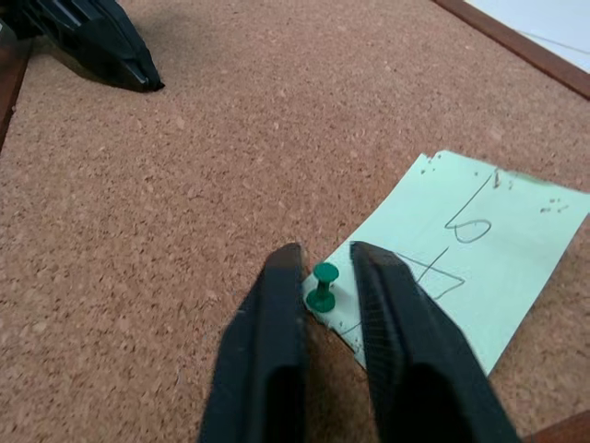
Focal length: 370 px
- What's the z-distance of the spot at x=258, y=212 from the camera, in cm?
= 12.2
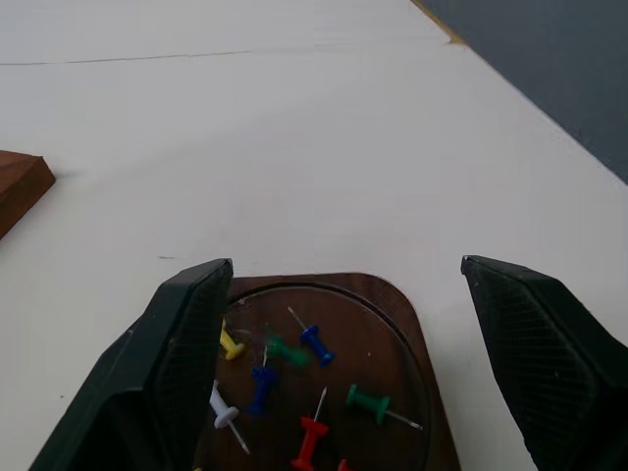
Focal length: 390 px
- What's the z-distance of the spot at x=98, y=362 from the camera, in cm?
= 6.0
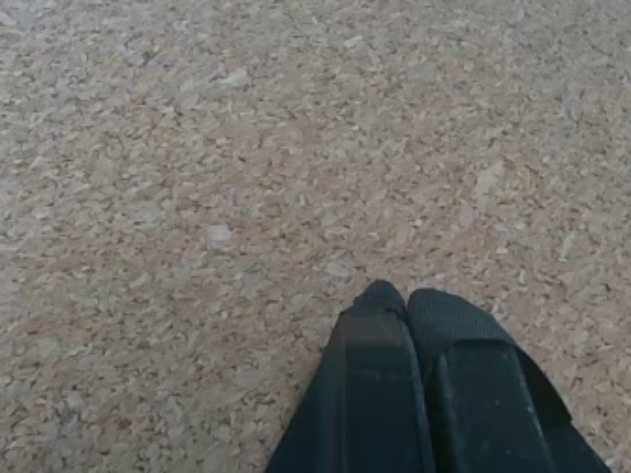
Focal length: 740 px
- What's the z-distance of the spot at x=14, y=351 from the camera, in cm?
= 10.1
